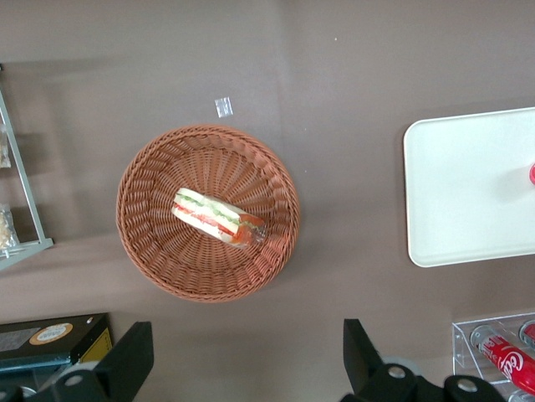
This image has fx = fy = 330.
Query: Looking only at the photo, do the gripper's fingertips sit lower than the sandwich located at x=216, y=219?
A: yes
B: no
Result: A: yes
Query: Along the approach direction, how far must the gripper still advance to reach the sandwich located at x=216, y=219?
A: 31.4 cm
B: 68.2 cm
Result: A: 31.4 cm
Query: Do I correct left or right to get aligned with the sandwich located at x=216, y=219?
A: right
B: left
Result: B: left
